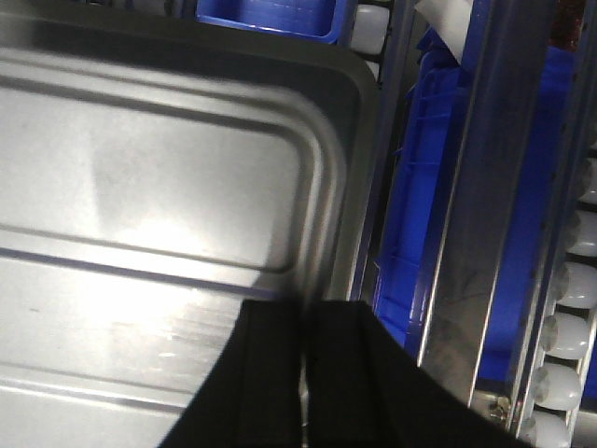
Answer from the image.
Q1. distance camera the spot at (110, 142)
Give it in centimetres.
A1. The spot at (110, 142) sits about 13.1 cm away.

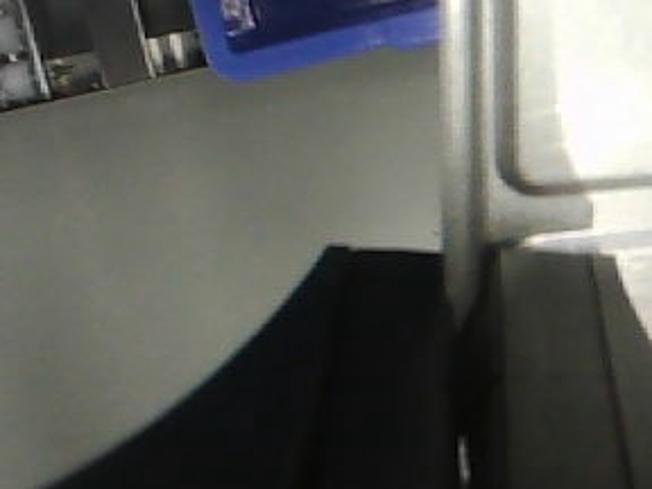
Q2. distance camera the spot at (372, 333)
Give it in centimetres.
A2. The spot at (372, 333) sits about 10.0 cm away.

